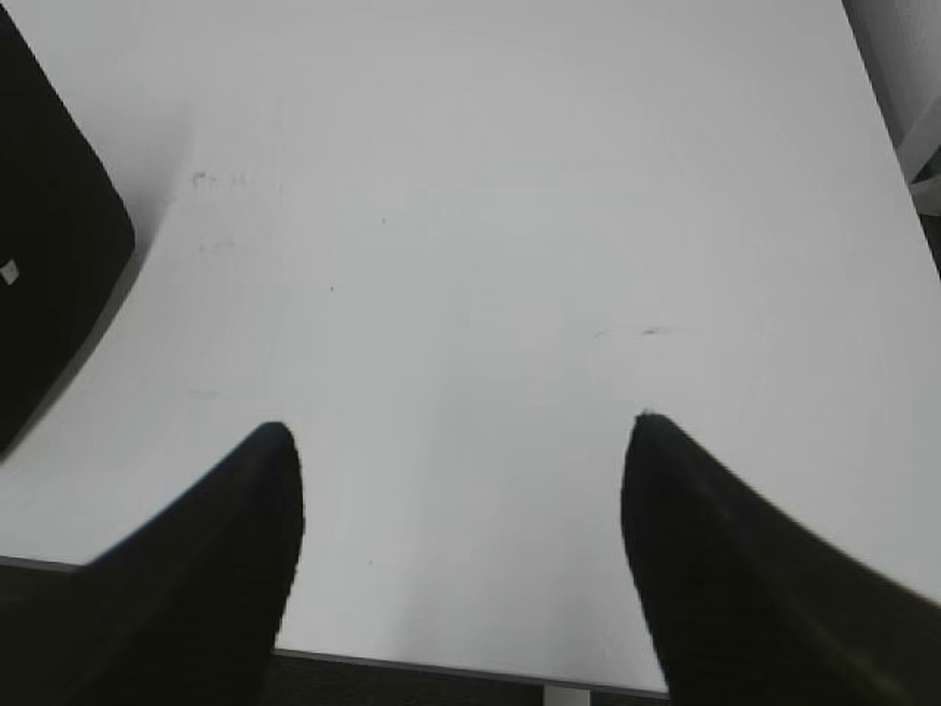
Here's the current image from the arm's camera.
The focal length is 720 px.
Query: What's the straight-line gap from fingertip to the bag at [46, 236], in mm? Reply in plain English.
Result: It's 293 mm.
